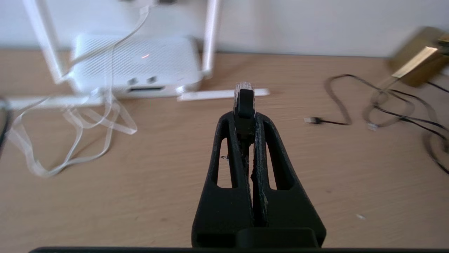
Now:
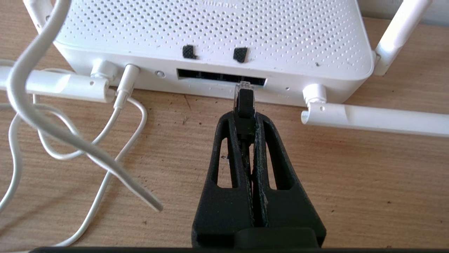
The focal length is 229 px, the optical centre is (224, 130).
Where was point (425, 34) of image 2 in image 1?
[234, 57]
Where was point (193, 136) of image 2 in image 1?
[139, 113]
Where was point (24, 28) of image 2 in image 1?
[37, 76]
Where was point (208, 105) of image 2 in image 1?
[143, 100]
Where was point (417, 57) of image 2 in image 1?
[230, 68]
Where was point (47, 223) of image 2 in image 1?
[89, 152]
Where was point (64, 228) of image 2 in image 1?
[97, 152]
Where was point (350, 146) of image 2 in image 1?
[203, 107]
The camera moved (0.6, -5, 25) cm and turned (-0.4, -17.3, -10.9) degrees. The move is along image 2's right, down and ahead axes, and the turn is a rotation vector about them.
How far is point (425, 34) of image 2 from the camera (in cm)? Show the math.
In image 1: (234, 57)
Lens distortion: small
Corrected for the turn = (234, 57) rotated by (0.4, 17.3, 10.9) degrees = (321, 60)
Shift in x = 321 - 425 = -104 px
Pixels from centre = 321 - 224 = 97 px
Depth = (focal length * move right - pixels from centre * move ahead) / shift = (229 * 0.6 - 97 * 25) / (-104) = (137.4 - 2425) / (-104) = -2287.6 / (-104) = 22.0 cm
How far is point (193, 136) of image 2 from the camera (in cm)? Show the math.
In image 1: (139, 113)
Lens distortion: small
Corrected for the turn = (139, 113) rotated by (0.4, 17.3, 10.9) degrees = (216, 104)
Shift in y = 104 - 136 = -32 px
Pixels from centre = 104 - 130 = -26 px
Depth = (focal length * move down - pixels from centre * move ahead) / shift = (229 * (-5) - (-26) * 25) / (-32) = (-1145 - (-650)) / (-32) = -495 / (-32) = 15.5 cm
